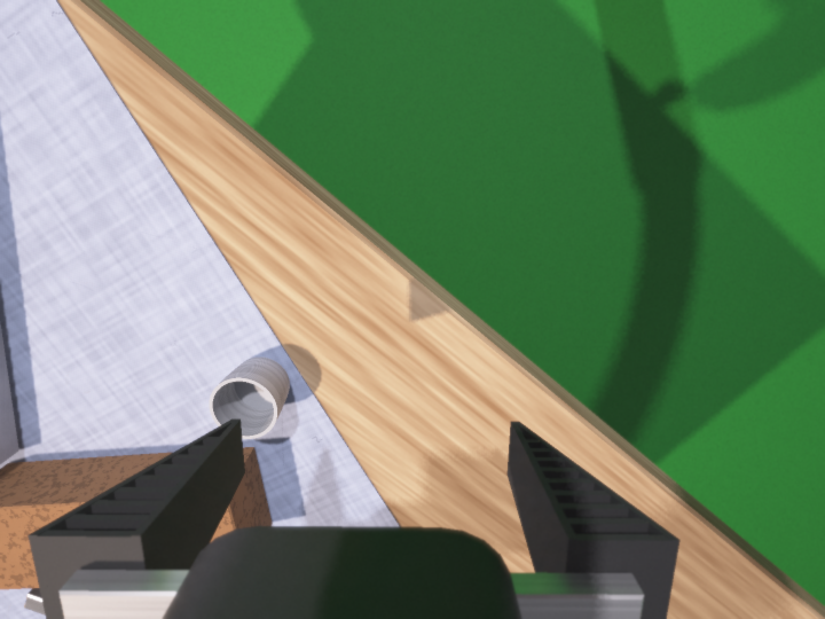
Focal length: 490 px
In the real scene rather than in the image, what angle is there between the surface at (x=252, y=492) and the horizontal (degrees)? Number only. 90
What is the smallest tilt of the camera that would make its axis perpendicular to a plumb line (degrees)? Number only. 71
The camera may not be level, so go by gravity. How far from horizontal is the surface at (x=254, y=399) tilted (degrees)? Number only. 0
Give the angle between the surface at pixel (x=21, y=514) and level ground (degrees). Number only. 1
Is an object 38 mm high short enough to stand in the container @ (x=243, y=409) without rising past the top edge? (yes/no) no
